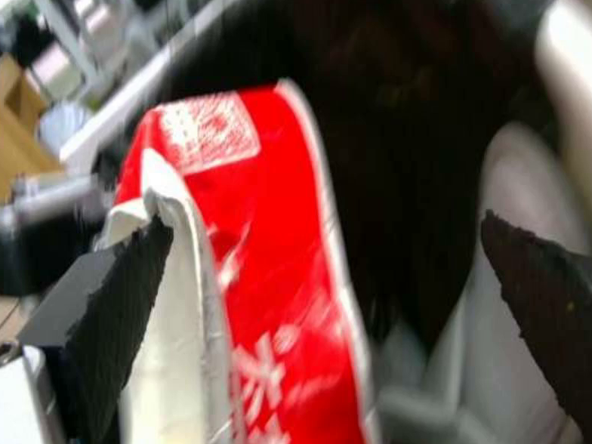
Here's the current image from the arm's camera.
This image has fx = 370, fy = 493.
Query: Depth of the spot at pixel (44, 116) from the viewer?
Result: roughly 1.91 meters
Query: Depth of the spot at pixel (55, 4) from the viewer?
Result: roughly 2.27 meters
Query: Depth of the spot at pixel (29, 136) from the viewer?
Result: roughly 1.77 meters
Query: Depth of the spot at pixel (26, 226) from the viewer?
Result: roughly 0.16 meters
